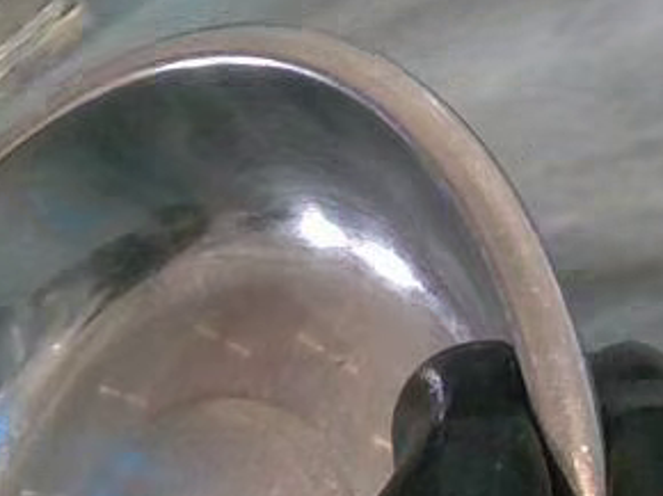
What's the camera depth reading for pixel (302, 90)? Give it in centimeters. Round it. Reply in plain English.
The z-distance from the camera to pixel (302, 90) is 12 centimetres.
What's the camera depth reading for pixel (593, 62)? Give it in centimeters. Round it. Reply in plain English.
The z-distance from the camera to pixel (593, 62) is 18 centimetres.
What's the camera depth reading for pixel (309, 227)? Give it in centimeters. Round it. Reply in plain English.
The z-distance from the camera to pixel (309, 227) is 15 centimetres.
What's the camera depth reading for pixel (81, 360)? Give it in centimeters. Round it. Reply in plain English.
The z-distance from the camera to pixel (81, 360) is 18 centimetres.
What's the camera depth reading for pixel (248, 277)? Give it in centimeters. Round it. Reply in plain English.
The z-distance from the camera to pixel (248, 277) is 16 centimetres.
